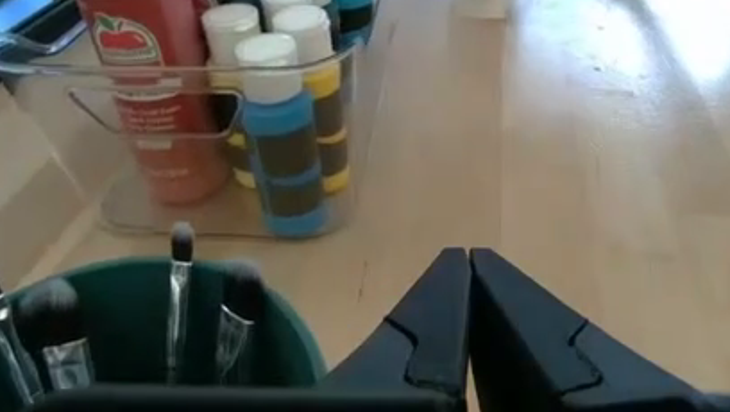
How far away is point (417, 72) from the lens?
0.438 m

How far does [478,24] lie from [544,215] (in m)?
0.250

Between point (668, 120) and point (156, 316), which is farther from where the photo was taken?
point (668, 120)

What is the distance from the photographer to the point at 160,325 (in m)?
0.138

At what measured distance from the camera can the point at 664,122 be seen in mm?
371

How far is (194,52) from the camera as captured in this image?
11.37 inches

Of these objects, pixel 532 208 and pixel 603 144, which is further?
pixel 603 144

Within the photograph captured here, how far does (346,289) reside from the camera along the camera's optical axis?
28.4 centimetres

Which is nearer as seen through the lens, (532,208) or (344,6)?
(532,208)

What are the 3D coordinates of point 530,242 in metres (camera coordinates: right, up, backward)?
(0.087, -0.019, -0.299)

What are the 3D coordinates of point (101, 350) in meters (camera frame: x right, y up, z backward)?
(-0.060, -0.033, -0.139)

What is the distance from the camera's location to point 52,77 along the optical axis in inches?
9.99

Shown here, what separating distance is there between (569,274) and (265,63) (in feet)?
0.573

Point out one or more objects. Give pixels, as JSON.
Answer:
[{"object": "clear bin", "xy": [45, 63]}]

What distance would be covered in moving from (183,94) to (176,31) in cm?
3.1

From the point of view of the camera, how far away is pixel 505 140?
0.368 meters

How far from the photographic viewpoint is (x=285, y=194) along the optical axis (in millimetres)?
292
